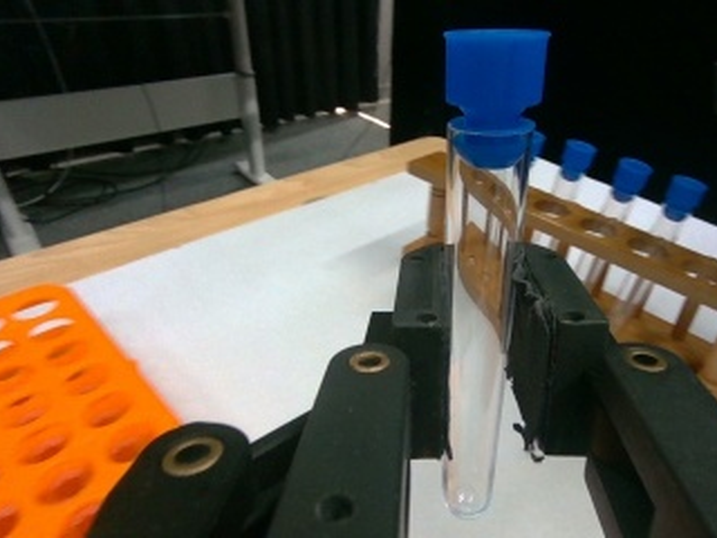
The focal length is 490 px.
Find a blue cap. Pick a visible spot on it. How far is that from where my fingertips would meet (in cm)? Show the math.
Where the fingertips would meet: at (473, 302), depth ≈ 11.4 cm
Blue cap: at (688, 189), depth ≈ 24.3 cm
Ahead = object depth - fingertip depth = 24.3 - 11.4 = 12.9 cm
Right of the fingertips ≈ 11.9 cm
Down from the fingertips ≈ -4.8 cm
Distance = √(ahead² + right² + down²) = √(12.9² + 11.9² + (-4.8)²) = 18.2 cm
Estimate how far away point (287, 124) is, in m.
2.336
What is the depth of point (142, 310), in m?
0.319
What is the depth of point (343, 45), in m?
2.351
